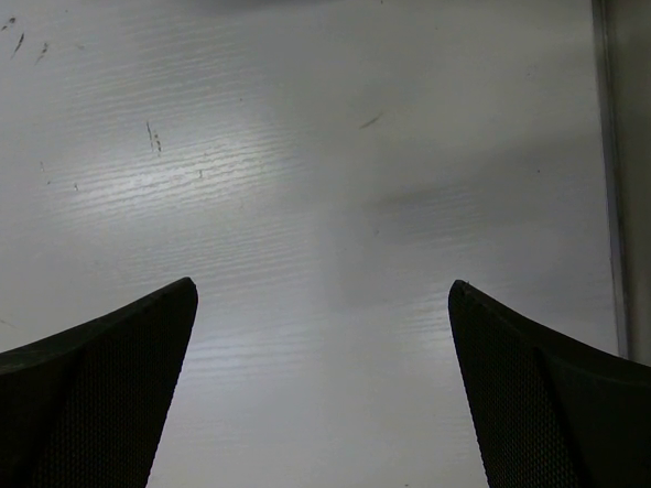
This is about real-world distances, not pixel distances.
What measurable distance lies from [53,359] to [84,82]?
0.20m

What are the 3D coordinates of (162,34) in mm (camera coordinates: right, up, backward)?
(-85, 109, -223)

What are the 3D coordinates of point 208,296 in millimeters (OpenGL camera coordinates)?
(-68, -31, -256)

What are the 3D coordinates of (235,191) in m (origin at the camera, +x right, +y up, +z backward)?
(-0.049, 0.029, -0.238)

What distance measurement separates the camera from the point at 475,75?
20.8 cm

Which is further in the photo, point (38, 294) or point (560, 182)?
point (38, 294)

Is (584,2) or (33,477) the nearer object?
(33,477)

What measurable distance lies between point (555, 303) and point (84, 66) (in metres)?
0.28

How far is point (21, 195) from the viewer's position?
256 millimetres

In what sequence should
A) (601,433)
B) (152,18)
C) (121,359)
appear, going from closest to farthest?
(601,433), (121,359), (152,18)

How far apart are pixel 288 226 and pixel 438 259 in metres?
0.08

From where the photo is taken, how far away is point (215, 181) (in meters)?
0.24

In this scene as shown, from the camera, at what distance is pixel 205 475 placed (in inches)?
11.34

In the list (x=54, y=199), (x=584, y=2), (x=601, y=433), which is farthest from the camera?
(x=54, y=199)

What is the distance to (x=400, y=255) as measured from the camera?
0.769 ft

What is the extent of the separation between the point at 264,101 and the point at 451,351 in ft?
0.56

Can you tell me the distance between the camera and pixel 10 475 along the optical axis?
7.1cm

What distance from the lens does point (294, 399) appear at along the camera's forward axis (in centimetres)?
26.5

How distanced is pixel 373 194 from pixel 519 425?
0.502 ft

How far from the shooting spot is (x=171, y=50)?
22.4 centimetres

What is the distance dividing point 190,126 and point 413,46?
12.3cm

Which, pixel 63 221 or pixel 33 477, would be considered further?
pixel 63 221

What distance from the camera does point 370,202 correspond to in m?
0.23
